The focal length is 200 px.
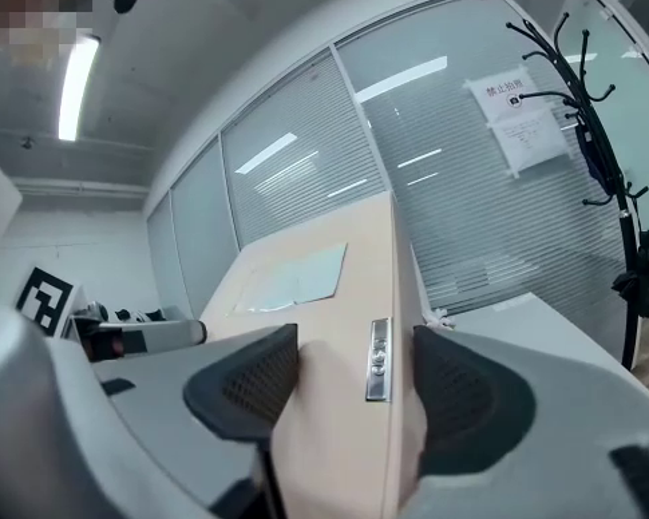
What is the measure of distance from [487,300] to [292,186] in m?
1.115

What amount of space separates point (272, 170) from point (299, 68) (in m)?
0.690

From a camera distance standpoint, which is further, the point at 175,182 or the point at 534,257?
the point at 175,182

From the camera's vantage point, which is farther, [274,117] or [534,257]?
[274,117]

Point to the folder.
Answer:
(323, 280)

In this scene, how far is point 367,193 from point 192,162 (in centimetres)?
173.7

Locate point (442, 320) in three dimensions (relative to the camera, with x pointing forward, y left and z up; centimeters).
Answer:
(46.3, -29.5, -16.5)

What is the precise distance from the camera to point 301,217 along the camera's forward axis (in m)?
1.075

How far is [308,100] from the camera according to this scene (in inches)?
37.42

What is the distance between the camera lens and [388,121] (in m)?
0.761

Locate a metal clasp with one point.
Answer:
(380,360)

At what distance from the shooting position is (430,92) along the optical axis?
24.97 inches

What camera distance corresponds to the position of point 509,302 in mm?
598

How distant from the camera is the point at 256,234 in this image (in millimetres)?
1268

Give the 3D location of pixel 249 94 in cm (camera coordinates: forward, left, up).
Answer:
(116.6, 59.6, 117.9)

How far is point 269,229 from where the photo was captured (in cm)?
120.3

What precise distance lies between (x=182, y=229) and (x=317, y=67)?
6.041ft

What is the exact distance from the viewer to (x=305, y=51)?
0.896 m

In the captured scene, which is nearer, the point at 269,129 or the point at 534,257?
the point at 534,257
